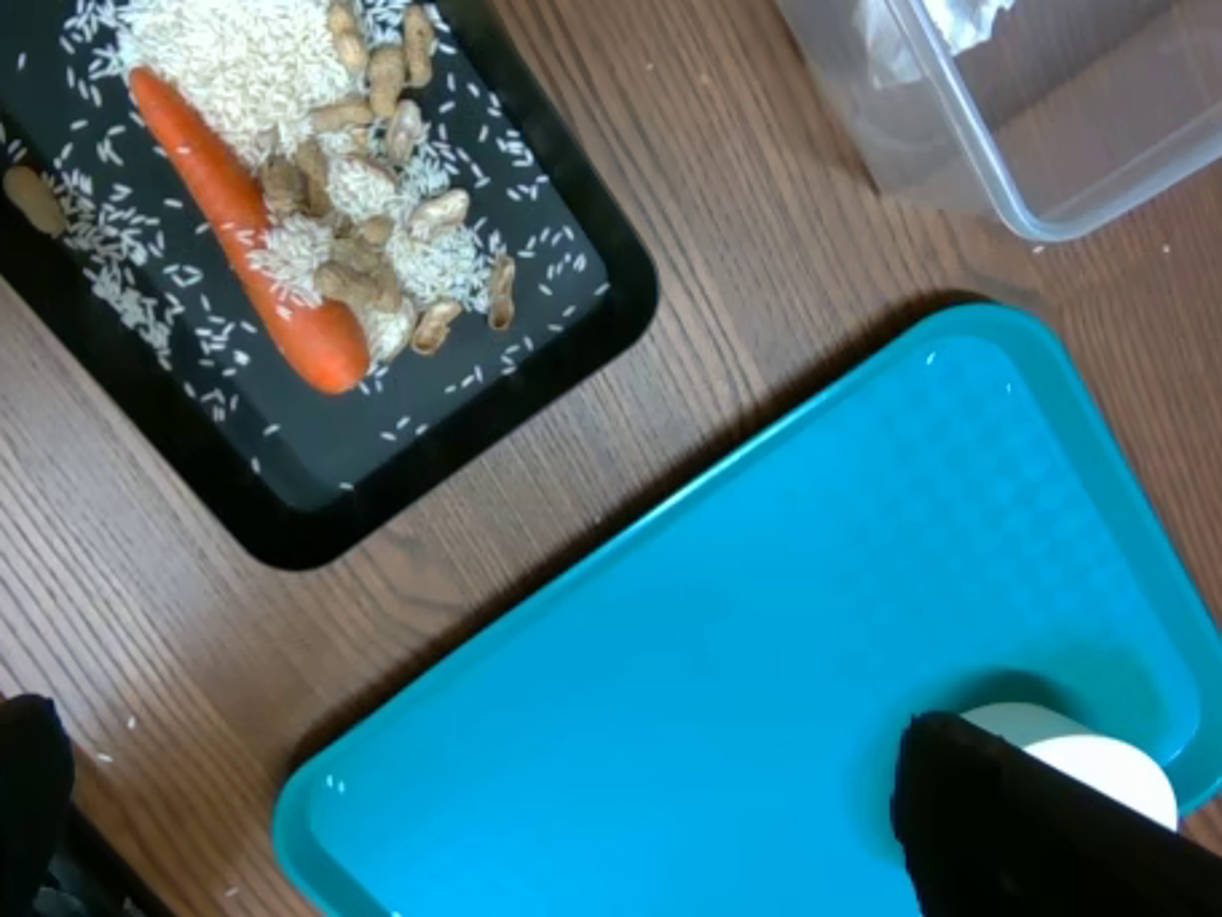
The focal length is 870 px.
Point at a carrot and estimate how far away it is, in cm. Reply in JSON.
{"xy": [317, 336], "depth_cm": 32.3}
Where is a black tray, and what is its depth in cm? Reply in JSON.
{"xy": [301, 513], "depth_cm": 36.8}
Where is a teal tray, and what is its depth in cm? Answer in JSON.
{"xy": [915, 564], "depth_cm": 39.9}
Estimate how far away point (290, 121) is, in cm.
31.9
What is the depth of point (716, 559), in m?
0.391
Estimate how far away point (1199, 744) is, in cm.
43.3
